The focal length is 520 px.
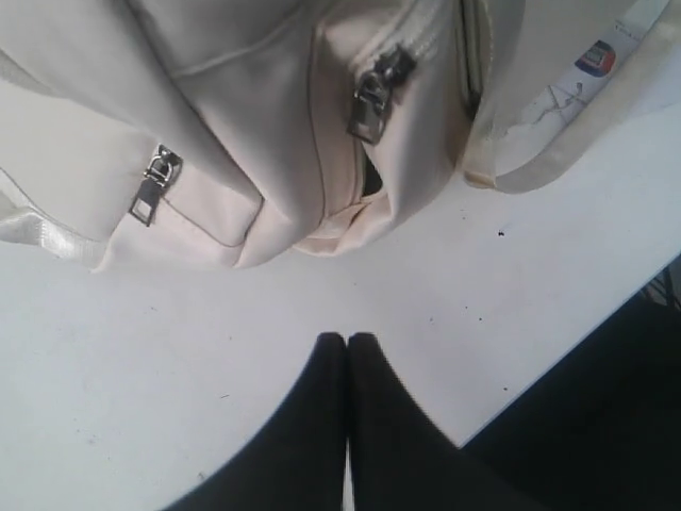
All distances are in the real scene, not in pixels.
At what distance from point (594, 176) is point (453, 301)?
11.9 centimetres

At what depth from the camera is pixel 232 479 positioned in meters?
0.065

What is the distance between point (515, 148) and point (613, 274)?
9.3 centimetres

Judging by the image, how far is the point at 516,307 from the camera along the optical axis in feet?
0.980

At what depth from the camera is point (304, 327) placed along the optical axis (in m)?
0.285

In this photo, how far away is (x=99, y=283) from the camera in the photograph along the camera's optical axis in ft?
0.922

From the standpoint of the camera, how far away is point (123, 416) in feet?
0.880

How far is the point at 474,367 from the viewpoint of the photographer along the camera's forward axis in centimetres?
28.9

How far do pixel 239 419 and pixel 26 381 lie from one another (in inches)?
4.30

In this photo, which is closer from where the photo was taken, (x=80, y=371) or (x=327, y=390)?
(x=327, y=390)

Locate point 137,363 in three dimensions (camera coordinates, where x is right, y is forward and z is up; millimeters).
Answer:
(-104, 274, -69)

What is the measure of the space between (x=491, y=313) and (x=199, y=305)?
0.162m

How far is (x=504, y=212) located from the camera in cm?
31.0

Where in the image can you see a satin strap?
(553, 160)

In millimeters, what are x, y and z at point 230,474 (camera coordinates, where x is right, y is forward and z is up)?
(-14, 66, -30)

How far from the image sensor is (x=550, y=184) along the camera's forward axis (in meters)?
0.316
